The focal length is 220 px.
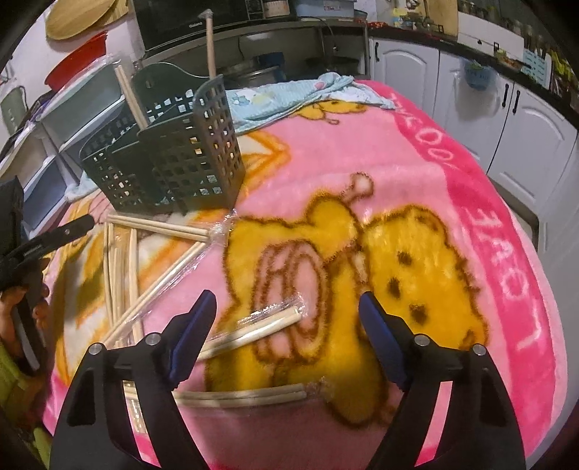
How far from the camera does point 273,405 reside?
0.11 metres

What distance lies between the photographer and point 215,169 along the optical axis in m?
0.18

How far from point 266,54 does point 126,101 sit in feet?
3.12

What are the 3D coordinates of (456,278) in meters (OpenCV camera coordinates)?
(0.133, 0.033, 0.137)

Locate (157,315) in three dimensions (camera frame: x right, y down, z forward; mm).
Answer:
(-109, 65, 155)

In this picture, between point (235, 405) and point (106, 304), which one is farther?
point (106, 304)

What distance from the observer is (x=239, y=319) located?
0.15 metres

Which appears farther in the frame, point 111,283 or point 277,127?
point 277,127

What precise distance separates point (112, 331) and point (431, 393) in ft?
0.72

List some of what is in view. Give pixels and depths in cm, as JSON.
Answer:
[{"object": "pink blanket", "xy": [416, 173], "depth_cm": 19.7}, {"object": "crumpled blue cloth", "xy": [289, 93], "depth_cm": 36.2}, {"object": "green basket", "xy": [174, 163], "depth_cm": 17.2}]

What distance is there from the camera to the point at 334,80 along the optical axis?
42.0cm

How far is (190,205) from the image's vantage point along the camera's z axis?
21.9cm

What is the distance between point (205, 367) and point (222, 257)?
91 mm

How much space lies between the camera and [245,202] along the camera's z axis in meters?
0.22

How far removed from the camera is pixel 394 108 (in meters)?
0.32

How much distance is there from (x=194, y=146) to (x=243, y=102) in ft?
0.88

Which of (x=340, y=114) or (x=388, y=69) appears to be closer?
(x=340, y=114)

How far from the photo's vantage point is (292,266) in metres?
0.17
